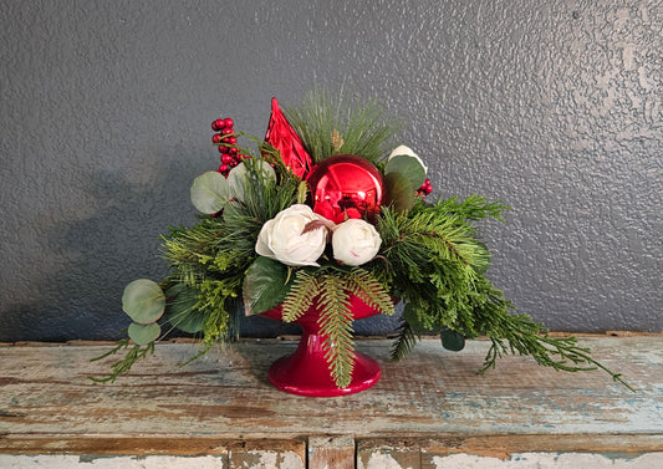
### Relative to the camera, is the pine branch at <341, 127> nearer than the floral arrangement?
Nope

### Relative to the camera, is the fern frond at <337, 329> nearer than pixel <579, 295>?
Yep

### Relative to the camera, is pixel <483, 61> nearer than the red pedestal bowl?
Nope

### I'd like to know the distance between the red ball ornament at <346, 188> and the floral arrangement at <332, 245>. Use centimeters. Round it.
7

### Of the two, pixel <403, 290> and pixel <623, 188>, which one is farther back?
pixel <623, 188>

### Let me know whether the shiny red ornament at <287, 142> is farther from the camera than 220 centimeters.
Nope

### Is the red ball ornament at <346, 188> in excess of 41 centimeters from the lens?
Yep

